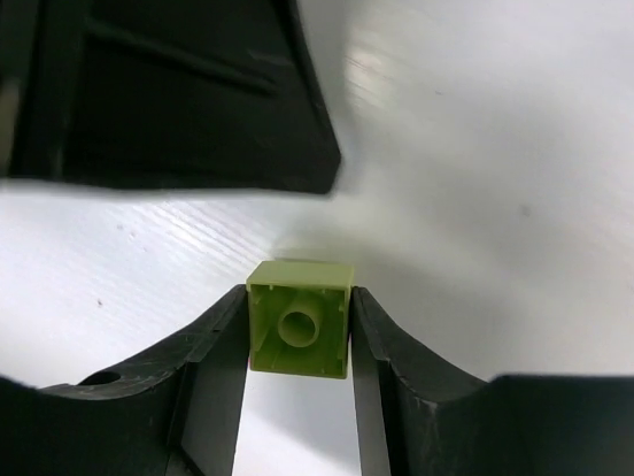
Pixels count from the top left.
When you look at this picture and think about how far things are from the camera, which would you say is nearer, the surface at (216,467) or the surface at (319,207)?
Answer:
The surface at (216,467) is closer.
What's the distance from my viewpoint to the surface at (326,259)?
Answer:
Looks like 16.0 centimeters.
Estimate the distance that separates the surface at (410,83) and the surface at (326,259).
Answer:
About 6.4 centimeters apart.
Which is the more faraway one, the surface at (126,171) or the surface at (410,83)?
Answer:
The surface at (410,83) is the farther one.
Of the two, the surface at (113,47) and the surface at (432,247), which one is farther back?
Answer:
It's the surface at (432,247).
In three-dimensional space, how far apart are the surface at (126,171) and the surface at (113,47)?
Answer:
About 1.9 centimeters, straight-line.
